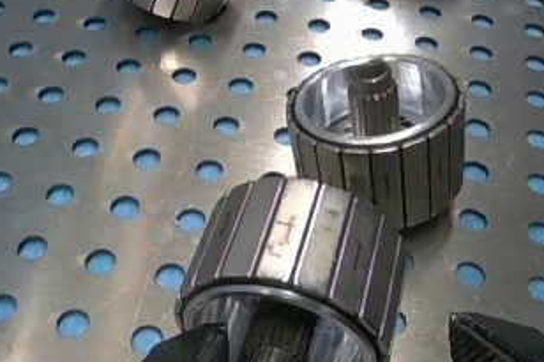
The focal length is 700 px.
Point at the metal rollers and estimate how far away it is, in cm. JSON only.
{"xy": [292, 285], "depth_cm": 10.3}
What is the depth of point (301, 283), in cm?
10.3
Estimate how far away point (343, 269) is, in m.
0.107
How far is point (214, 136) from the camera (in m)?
0.164
